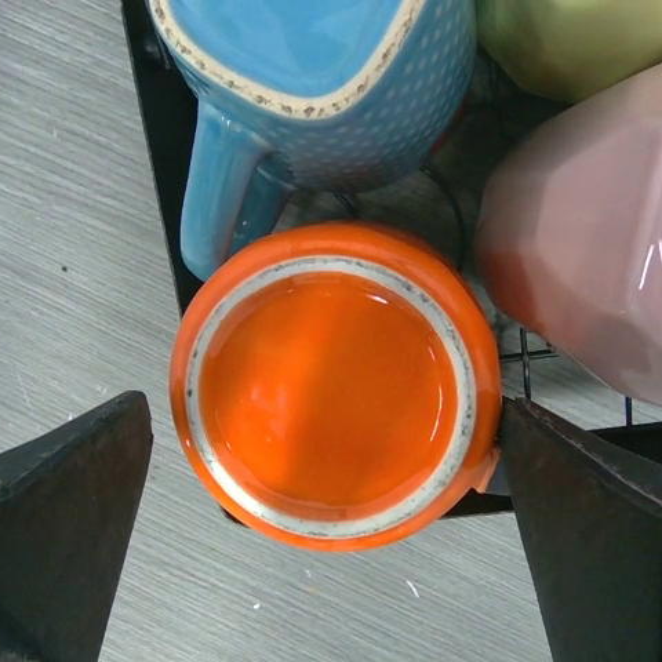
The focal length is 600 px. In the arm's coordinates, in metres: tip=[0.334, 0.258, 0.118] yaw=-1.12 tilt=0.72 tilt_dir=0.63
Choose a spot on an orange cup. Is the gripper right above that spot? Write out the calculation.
Orange cup: pixel (335, 368)
Spot straight below the gripper: (322, 410)
Error right in the image ~ 0.003 m
Error up in the image ~ 0.012 m
Image right, in the arm's axes = (cos(yaw), sin(yaw)) = (cos(-1.12), sin(-1.12)) = (0.436, -0.900)
Image up, in the arm's axes = (-sin(yaw), cos(yaw)) = (0.900, 0.436)
Move = error right * image right + error up * image up = 0.003 * (0.436, -0.900) + 0.012 * (0.900, 0.436) = (0.012, 0.003) m
New position = tip + move = (0.334, 0.258) + (0.012, 0.003) = (0.346, 0.261) m
Length of the move = sqrt(0.012**2 + 0.003**2) = 0.012 m
Lined up (within 0.02 m)? 0.012 < 0.02, so yes
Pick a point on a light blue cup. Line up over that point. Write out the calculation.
Light blue cup: pixel (327, 79)
Spot straight below the gripper: (322, 410)
Error right in the image ~ 0.005 m
Error up in the image ~ 0.071 m
Image right, in the arm's axes = (cos(yaw), sin(yaw)) = (cos(-1.12), sin(-1.12)) = (0.436, -0.900)
Image up, in the arm's axes = (-sin(yaw), cos(yaw)) = (0.900, 0.436)
Move = error right * image right + error up * image up = 0.005 * (0.436, -0.900) + 0.071 * (0.900, 0.436) = (0.066, 0.026) m
New position = tip + move = (0.334, 0.258) + (0.066, 0.026) = (0.400, 0.284) m
Length of the move = sqrt(0.066**2 + 0.026**2) = 0.071 m
Lined up already (within 0.02 m)? 0.071 >= 0.02, so no
